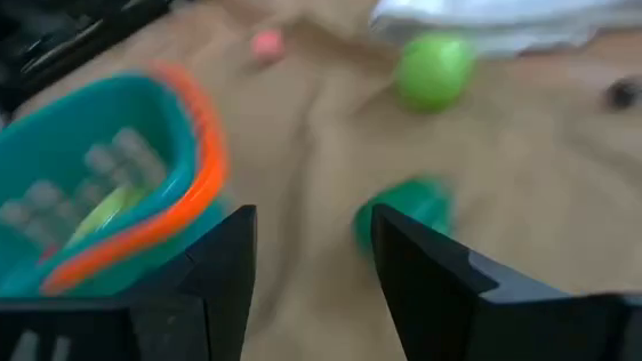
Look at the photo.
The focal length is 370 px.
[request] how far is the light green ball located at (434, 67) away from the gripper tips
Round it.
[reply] 7 in
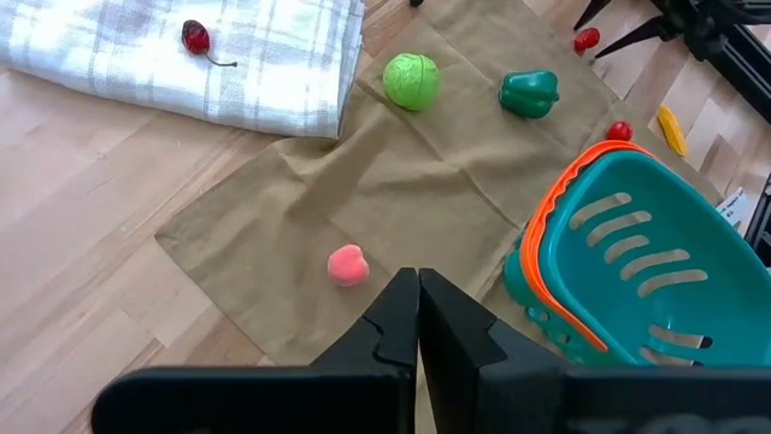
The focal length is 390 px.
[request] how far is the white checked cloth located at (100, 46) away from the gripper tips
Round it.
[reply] 12 in
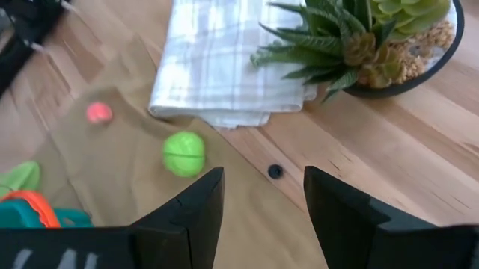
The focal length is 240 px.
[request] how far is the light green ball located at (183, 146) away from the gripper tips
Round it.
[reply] 7 in
